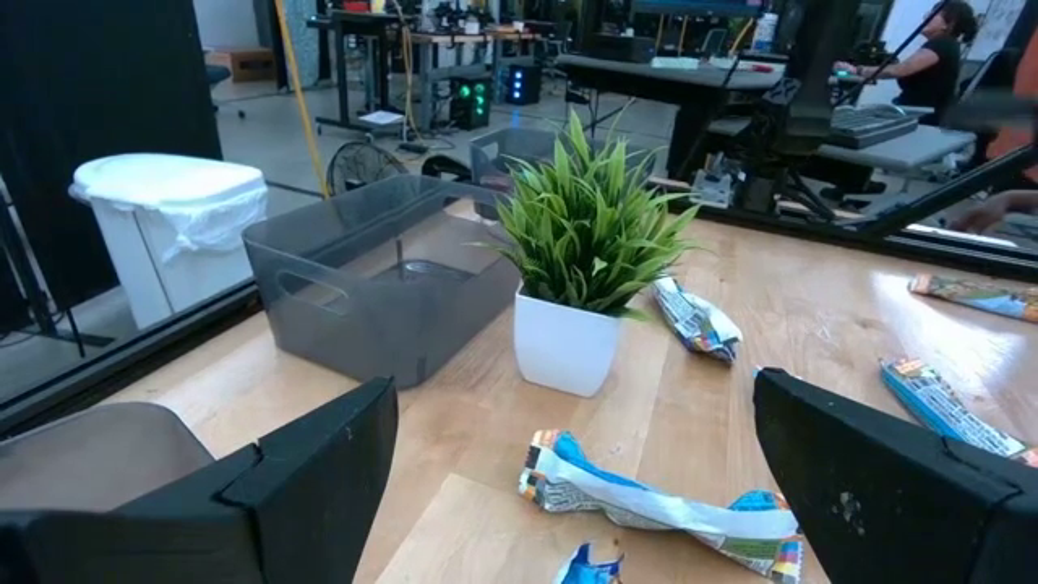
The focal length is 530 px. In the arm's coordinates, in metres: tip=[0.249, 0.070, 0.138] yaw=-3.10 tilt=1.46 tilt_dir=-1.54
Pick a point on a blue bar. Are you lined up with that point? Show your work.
Blue bar: at (659, 503)
Going straight down, the gripper lands: below the picture
Gap right in the picture ≈ 0.061 m
Gap up in the picture ≈ 0.081 m
Picture right, in the arm's axes = (cos(yaw), sin(yaw)) = (cos(-3.10), sin(-3.10)) = (-0.999, -0.042)
Picture up, in the arm's axes = (-sin(yaw), cos(yaw)) = (0.042, -0.999)
Move = gap right × picture right + gap up × picture up = 0.061 × (-0.999, -0.042) + 0.081 × (0.042, -0.999) = (-0.058, -0.083) m
New position = tip + move = (0.249, 0.070) + (-0.058, -0.083) = (0.191, -0.013) m
Distance to move = √((-0.058)² + (-0.083)²) = 0.101 m
Lined up (within 0.02 m)? 0.101 ≥ 0.02, so no
